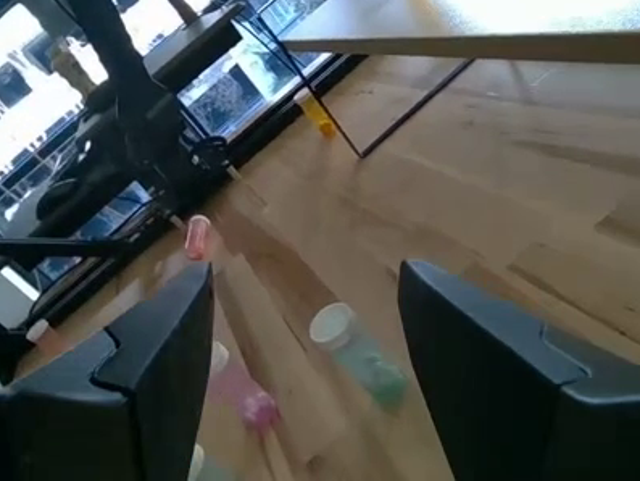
**Is the white cap at (331, 325) sitting left or right of the fingertips?**
I'm going with right.

**How far away along the pointing direction is the pink bottle at (234, 389) from the gripper fingertips?**
Around 22.1 centimeters forward.

**What forward advance puts the fingertips level with the white cap at (331, 325)?**
The white cap at (331, 325): 14.5 centimeters.

**teleop check: sideways distance from claw to the pink bottle at (234, 389)?**
3.5 centimeters left or so.

